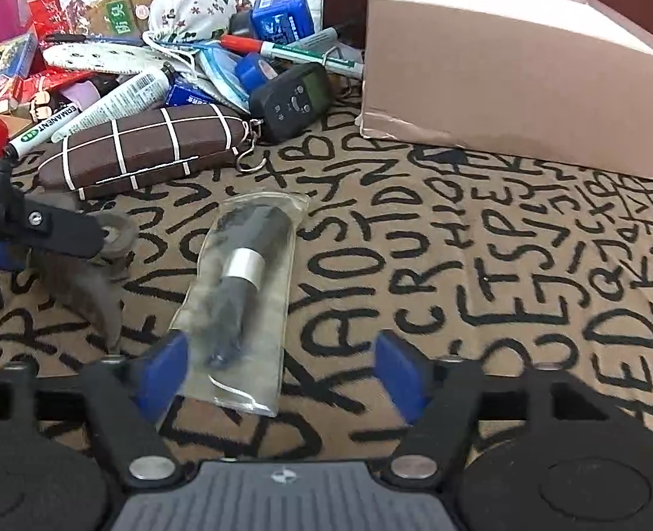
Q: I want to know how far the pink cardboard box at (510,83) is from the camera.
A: Roughly 30.0cm
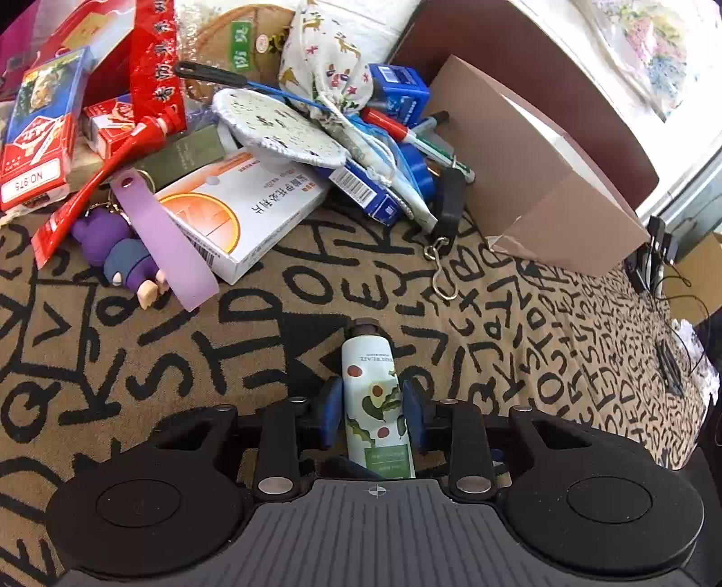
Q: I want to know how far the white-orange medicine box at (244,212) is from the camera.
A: Roughly 17.2cm
